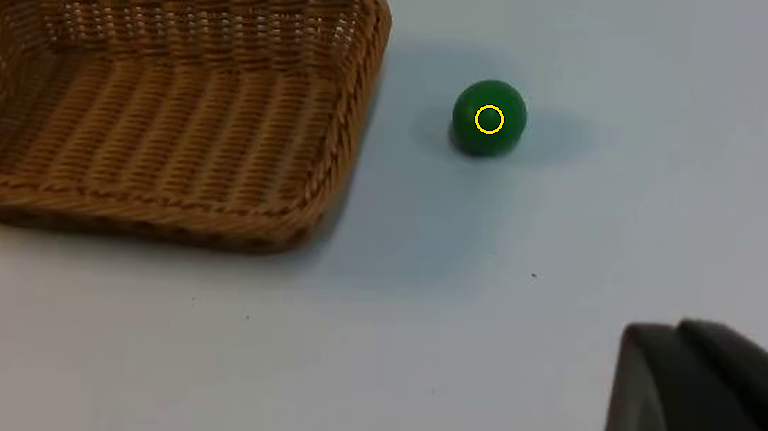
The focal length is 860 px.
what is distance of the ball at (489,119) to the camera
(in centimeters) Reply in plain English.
From where the picture was taken, the ball at (489,119) is about 49.5 cm away.

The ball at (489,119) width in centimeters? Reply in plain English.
The breadth of the ball at (489,119) is about 4.3 cm.

